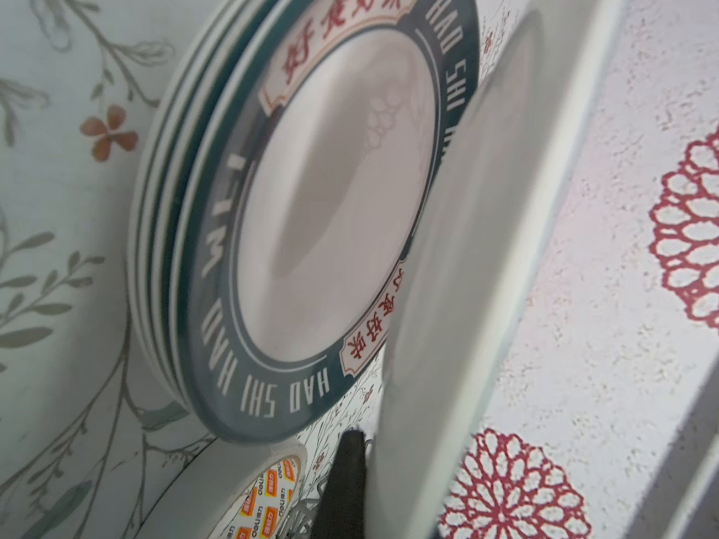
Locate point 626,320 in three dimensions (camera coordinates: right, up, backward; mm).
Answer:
(263, -46, -358)

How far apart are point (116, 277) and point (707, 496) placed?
0.484 metres

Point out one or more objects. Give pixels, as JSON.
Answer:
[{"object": "plain round white plate", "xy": [486, 239]}]

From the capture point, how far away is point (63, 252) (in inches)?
3.66

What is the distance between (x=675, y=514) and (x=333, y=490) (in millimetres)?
438

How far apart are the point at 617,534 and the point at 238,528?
1.198 feet

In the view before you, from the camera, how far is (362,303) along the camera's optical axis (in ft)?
0.673

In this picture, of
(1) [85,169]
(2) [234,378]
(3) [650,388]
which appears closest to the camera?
(1) [85,169]

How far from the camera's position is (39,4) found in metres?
0.070

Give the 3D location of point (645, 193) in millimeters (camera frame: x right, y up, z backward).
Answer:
(279, 70, -345)

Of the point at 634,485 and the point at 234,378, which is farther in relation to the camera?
the point at 634,485

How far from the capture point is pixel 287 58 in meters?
0.083

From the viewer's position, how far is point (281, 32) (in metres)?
0.074

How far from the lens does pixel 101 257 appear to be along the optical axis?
0.331 ft

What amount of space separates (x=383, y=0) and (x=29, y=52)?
87 millimetres

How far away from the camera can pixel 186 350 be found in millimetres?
93

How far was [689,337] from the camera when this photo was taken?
33.6 cm

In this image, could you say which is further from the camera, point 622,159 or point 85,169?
point 622,159
